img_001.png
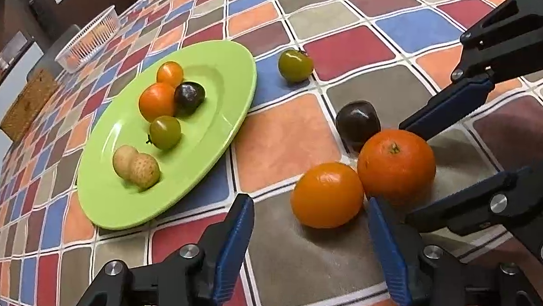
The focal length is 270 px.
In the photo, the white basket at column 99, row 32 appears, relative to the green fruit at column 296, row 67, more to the left.
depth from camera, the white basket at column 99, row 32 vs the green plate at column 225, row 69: farther
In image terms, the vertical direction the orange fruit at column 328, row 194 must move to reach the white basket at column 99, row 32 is up.
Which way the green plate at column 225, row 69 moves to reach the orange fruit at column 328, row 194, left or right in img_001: right.
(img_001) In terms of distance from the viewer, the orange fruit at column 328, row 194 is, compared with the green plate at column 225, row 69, closer.
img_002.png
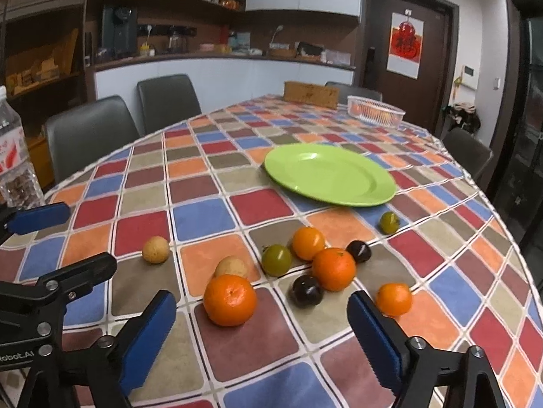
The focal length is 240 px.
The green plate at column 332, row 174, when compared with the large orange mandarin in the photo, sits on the right.
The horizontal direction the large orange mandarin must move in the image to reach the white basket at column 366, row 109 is right.
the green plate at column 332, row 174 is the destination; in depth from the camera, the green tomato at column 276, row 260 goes farther
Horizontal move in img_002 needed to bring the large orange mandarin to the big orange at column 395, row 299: right.
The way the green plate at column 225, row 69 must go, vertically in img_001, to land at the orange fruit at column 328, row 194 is down.
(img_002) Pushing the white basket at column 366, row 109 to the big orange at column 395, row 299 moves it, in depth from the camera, closer
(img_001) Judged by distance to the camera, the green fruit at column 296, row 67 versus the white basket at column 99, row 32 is closer.
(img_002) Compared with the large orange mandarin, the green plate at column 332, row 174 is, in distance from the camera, farther.
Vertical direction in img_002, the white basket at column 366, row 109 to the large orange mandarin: down.
